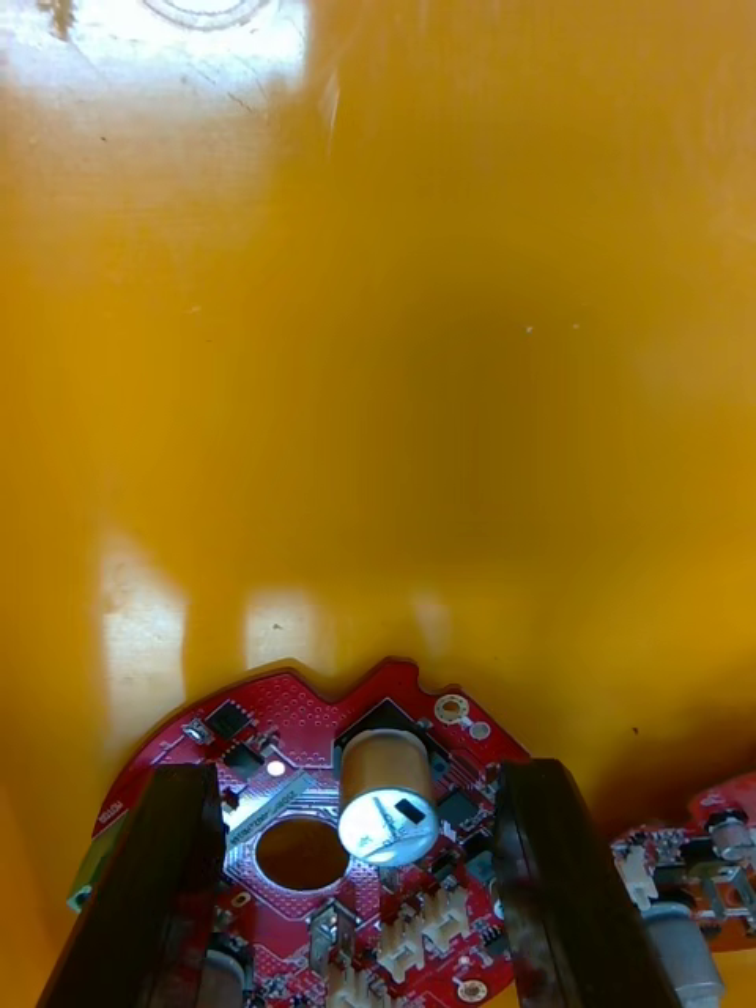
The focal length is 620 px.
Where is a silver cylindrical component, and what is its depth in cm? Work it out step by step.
Location: (386, 793)
Edges: (340, 798), (432, 798)
Apparent span = 432 − 340 = 92 px
Real span ≈ 1.4 cm
Distance = focal length × real span ÷ apparent span = 620 × 1.4 ÷ 92 = 9.4 cm
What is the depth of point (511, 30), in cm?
7.1
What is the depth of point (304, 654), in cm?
10.5
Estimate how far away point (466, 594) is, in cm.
10.3
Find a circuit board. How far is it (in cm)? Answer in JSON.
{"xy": [276, 747], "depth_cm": 10.8}
